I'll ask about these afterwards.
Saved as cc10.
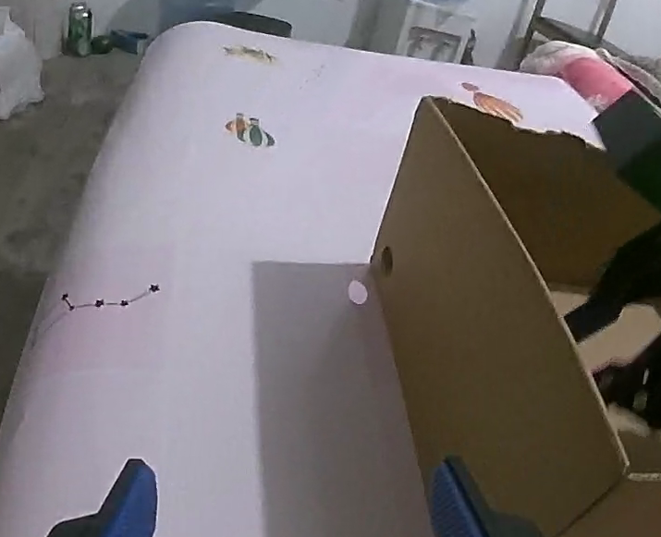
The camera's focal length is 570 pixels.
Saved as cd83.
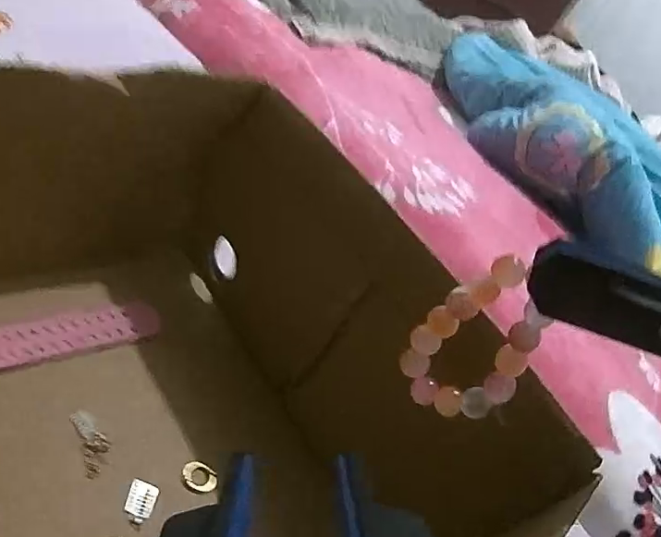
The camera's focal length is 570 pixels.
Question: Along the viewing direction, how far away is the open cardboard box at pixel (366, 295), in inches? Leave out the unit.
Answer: 9.0

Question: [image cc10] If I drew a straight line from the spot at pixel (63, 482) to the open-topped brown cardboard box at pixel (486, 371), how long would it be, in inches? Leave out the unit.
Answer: 6.7

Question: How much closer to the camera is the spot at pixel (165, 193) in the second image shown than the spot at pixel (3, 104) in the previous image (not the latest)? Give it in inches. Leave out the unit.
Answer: 40.5

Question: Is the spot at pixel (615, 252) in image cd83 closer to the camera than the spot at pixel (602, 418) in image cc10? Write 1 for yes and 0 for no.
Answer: 0

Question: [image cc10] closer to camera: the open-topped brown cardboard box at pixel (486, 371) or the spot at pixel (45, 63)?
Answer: open-topped brown cardboard box at pixel (486, 371)

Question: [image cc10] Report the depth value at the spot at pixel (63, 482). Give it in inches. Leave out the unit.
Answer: 7.7

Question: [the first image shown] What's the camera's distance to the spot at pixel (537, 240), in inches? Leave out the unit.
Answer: 13.9

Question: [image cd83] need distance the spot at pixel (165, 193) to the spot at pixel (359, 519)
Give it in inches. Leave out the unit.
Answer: 8.5

